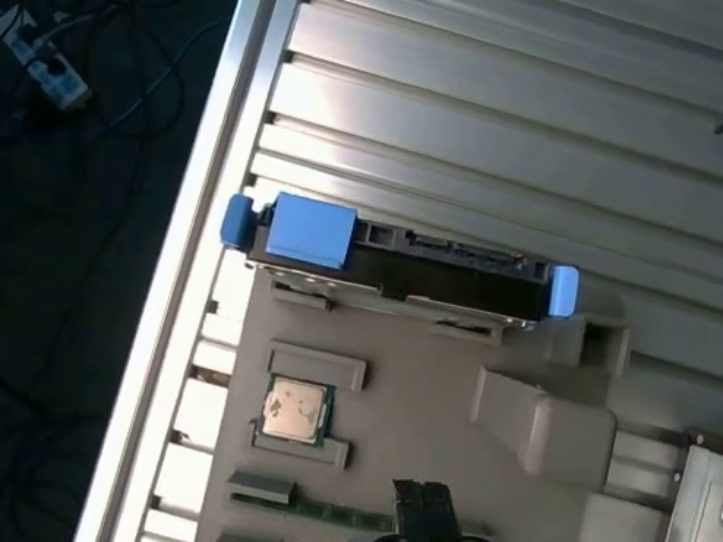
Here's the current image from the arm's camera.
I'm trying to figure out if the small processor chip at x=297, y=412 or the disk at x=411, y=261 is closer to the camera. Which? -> The disk
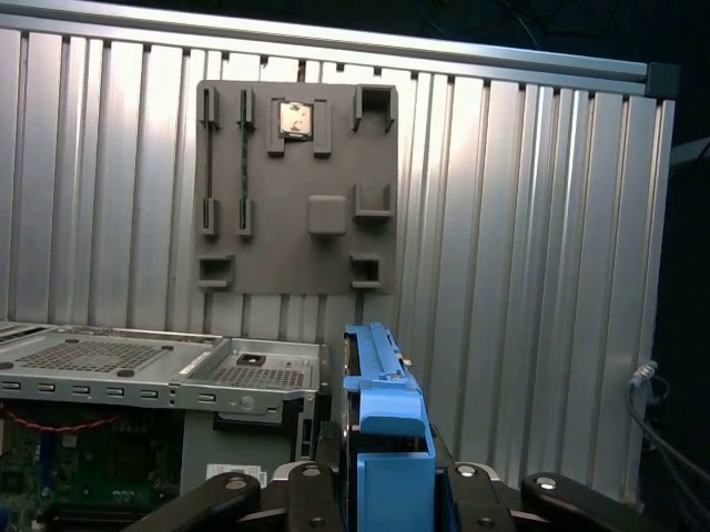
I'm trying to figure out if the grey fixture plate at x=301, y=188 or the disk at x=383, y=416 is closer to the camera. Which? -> The disk
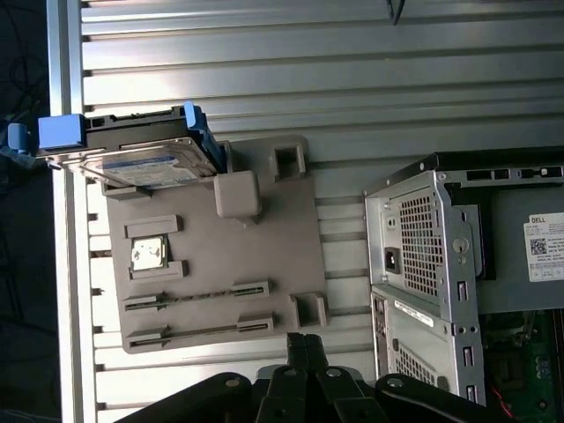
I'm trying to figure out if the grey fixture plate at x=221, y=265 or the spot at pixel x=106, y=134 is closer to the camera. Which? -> The spot at pixel x=106, y=134
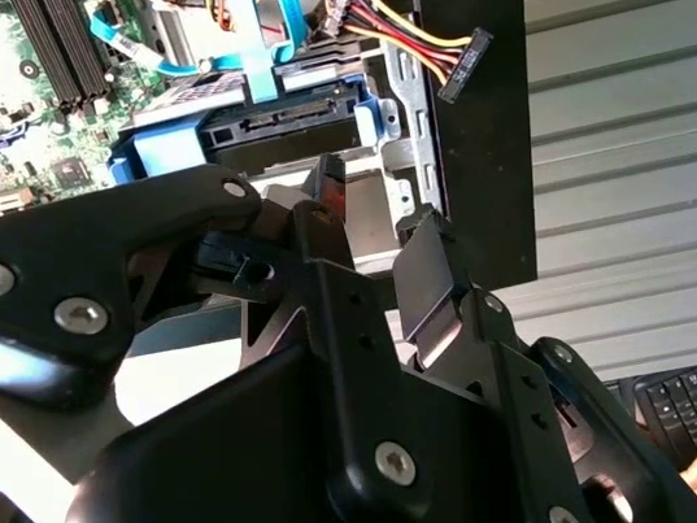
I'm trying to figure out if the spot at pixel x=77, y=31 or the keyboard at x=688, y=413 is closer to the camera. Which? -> The spot at pixel x=77, y=31
